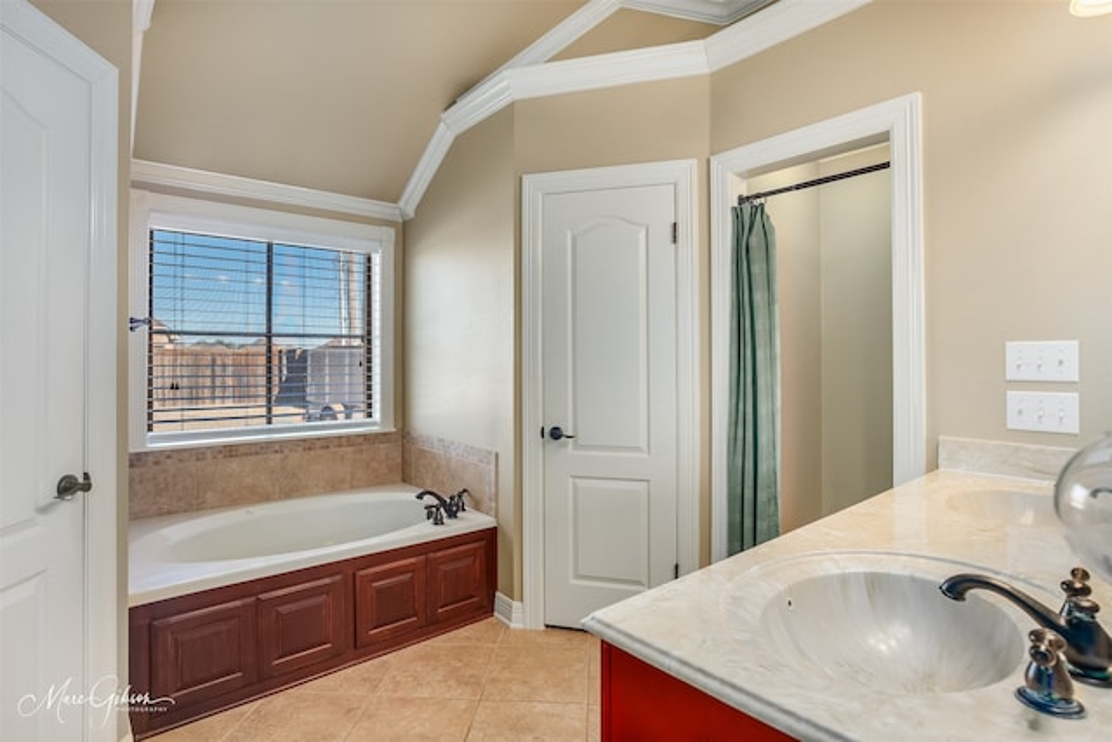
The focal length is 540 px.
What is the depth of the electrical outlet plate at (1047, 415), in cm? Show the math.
Opposite edges: (1005, 411), (1079, 413)
Actual size ≈ 21.2 cm
Apparent size = √((1079 - 1005)² + (413 - 411)²) = 74 px
Depth = focal length × actual size / apparent size = 540 × 21.2 / 74 = 154.7 cm
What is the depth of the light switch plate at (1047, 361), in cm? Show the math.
Opposite edges: (1005, 361), (1079, 361)
Actual size ≈ 21.3 cm
Apparent size = 1079 - 1005 = 74 px
Depth = focal length × actual size / apparent size = 540 × 21.3 / 74 = 155.4 cm
